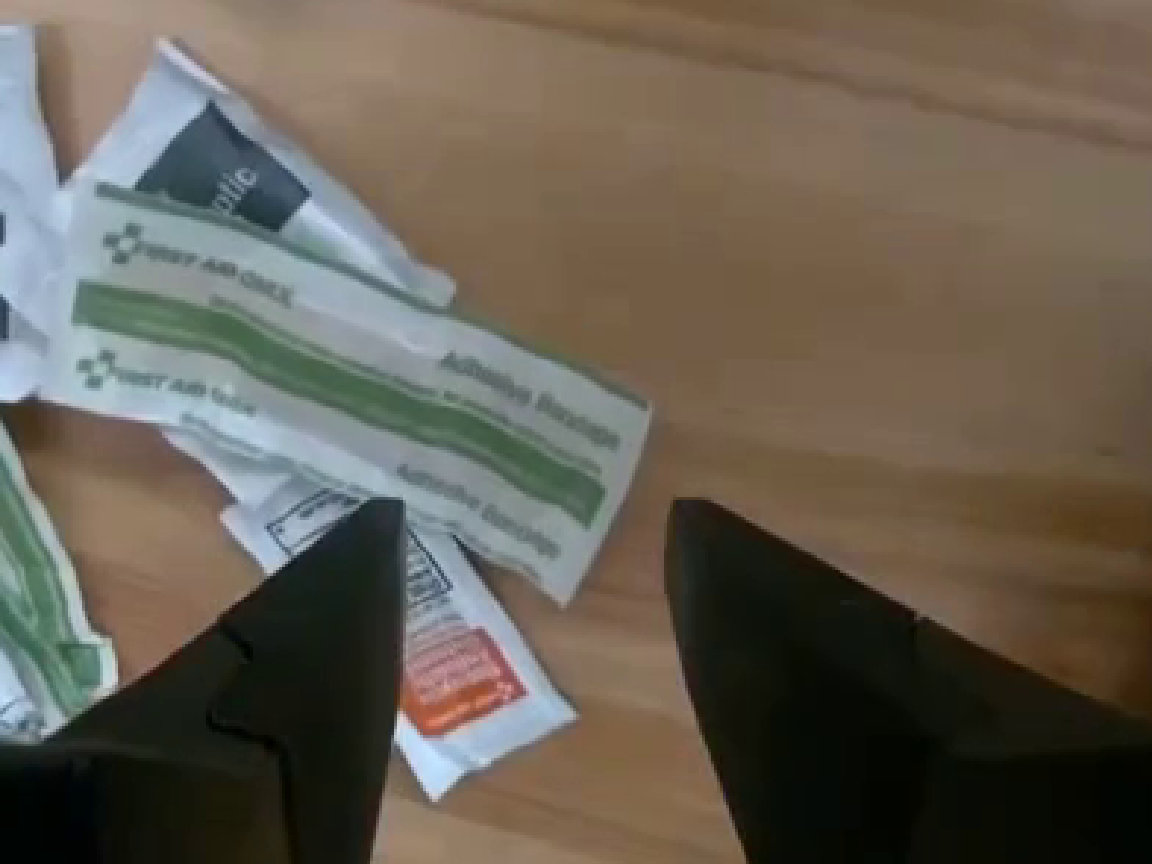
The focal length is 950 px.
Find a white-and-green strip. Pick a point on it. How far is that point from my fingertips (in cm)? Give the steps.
Where the fingertips would meet: at (554, 533), depth ≈ 10.9 cm
White-and-green strip: at (357, 386), depth ≈ 14.8 cm
Forward = object depth − fingertip depth = 14.8 − 10.9 = 3.9 cm
Right of the fingertips ≈ -2.7 cm
Down from the fingertips ≈ -1.6 cm
Total distance = √(forward² + right² + down²) = √(3.9² + (-2.7)² + (-1.6)²) = 5.0 cm
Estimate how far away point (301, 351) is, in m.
0.147
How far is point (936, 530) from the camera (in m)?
0.144
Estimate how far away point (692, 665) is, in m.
0.097
